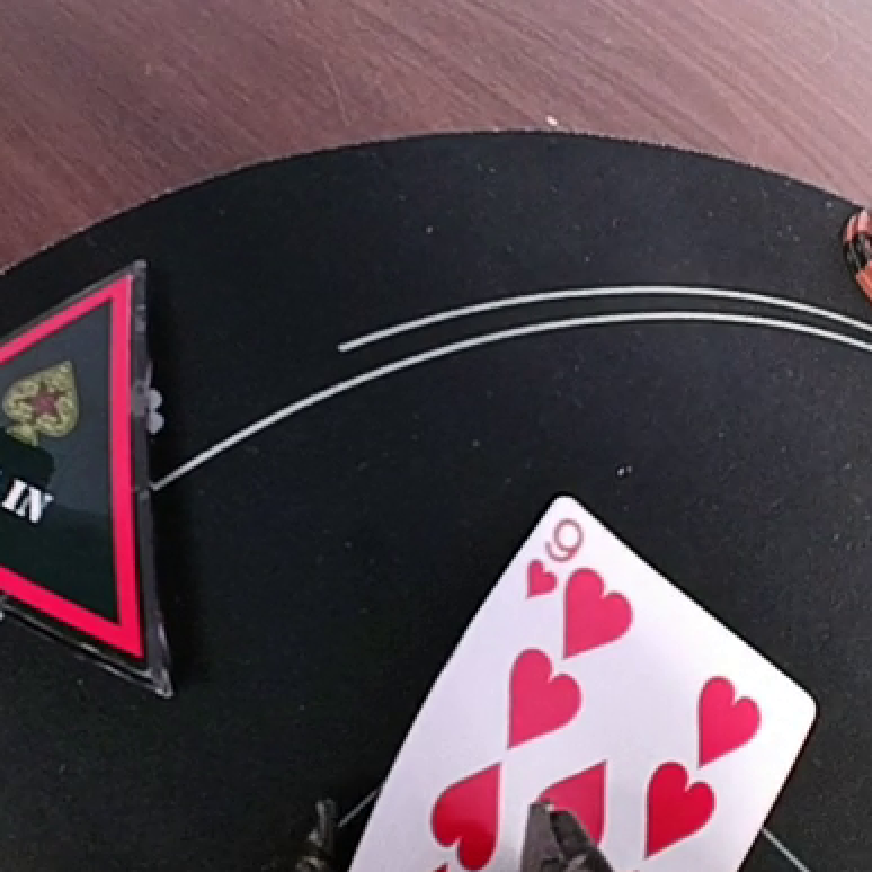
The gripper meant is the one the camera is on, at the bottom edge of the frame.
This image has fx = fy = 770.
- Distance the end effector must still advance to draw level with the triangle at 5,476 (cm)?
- Counting only the direction the gripper points, the triangle at 5,476 is ahead of the jaw tips by 2.4cm.
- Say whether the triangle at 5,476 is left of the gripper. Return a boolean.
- True
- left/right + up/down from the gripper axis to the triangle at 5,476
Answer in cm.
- The sideways and vertical offset from the gripper's axis to the triangle at 5,476 is 6.1cm to the left and 4.2cm up.
